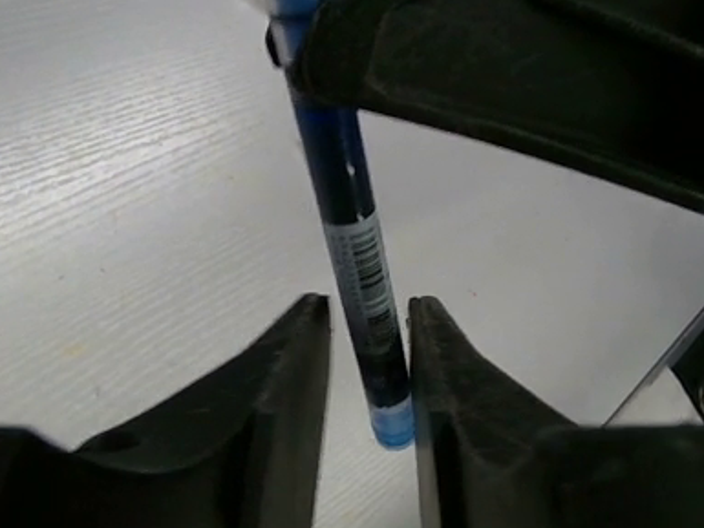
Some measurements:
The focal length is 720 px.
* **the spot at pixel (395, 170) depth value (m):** 0.429
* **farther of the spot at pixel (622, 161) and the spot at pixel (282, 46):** spot at pixel (622, 161)
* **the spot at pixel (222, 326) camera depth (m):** 0.352
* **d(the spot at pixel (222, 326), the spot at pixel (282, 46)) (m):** 0.266
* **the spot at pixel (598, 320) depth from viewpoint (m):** 0.484
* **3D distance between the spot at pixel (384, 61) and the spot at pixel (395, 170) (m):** 0.331
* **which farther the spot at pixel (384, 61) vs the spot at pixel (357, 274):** spot at pixel (357, 274)
